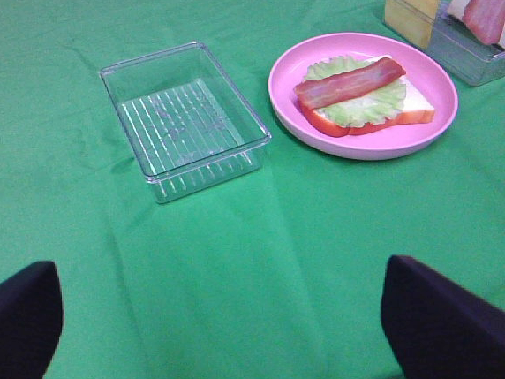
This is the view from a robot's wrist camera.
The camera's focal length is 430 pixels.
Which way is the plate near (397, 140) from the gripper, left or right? Should be right.
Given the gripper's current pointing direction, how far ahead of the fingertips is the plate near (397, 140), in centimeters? 35.6 cm in the pointing direction.
